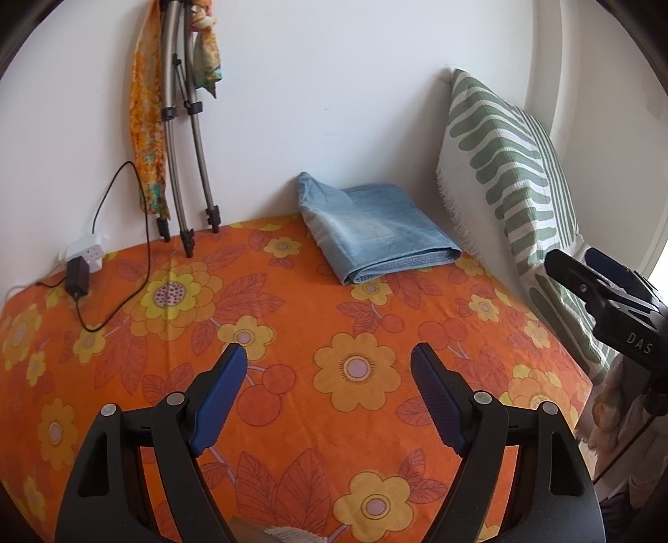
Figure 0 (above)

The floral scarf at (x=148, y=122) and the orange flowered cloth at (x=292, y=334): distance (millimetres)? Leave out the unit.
389

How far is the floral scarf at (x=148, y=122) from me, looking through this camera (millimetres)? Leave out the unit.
269

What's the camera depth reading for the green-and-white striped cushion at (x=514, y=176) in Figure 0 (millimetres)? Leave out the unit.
409

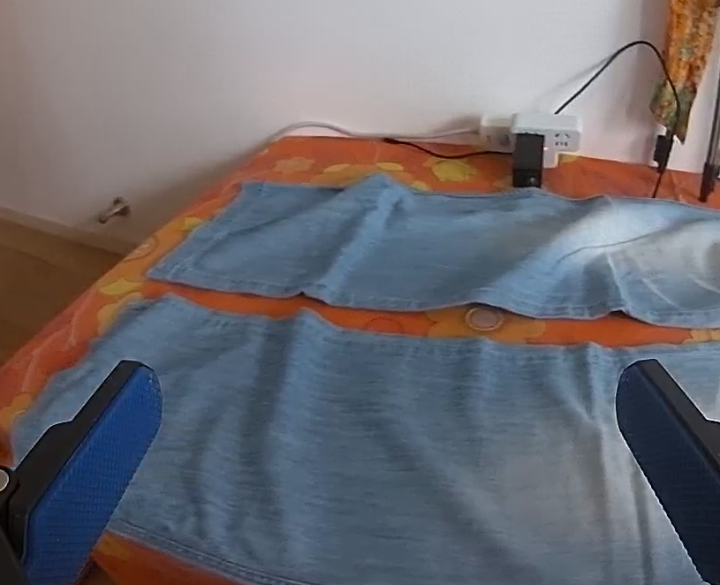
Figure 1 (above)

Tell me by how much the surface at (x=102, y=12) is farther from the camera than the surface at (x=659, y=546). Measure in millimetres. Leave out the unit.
570

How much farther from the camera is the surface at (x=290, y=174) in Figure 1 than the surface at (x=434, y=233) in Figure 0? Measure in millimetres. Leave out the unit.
253

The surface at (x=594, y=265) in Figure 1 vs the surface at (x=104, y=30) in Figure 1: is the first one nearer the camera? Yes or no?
yes

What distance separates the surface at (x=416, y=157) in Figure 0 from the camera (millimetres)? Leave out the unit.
581

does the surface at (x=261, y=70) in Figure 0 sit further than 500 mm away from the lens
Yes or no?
no

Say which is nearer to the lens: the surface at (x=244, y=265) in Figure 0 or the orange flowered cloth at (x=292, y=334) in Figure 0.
orange flowered cloth at (x=292, y=334) in Figure 0

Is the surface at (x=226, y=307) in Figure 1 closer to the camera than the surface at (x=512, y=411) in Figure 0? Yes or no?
no

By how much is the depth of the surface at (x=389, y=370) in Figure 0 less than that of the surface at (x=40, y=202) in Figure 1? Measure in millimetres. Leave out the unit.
995

